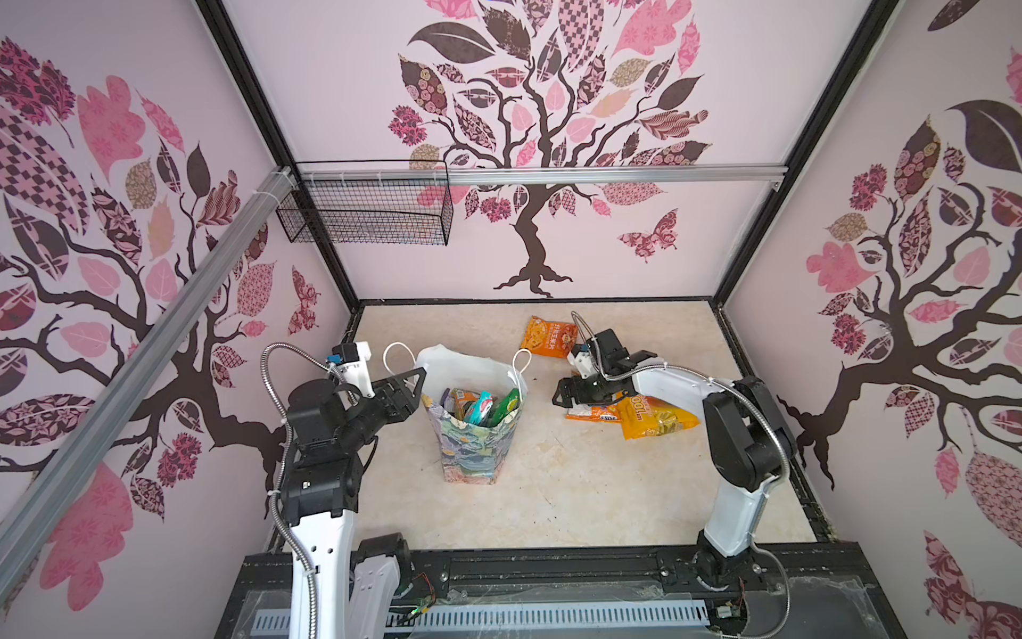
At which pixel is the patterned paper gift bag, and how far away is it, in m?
(474, 409), 0.733 m
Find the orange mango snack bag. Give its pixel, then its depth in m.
(463, 399), 0.899 m
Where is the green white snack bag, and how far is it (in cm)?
(511, 401), 77.3 cm
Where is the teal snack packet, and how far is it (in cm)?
(482, 412), 74.3 cm
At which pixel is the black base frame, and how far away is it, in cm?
(816, 592), 74.0 cm
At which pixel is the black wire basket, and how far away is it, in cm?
(347, 214), 122.6 cm
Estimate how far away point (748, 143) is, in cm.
91.9
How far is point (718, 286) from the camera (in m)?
1.247
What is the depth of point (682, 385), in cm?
59.8
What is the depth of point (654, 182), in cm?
100.2
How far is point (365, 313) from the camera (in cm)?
120.6
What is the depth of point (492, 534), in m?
0.807
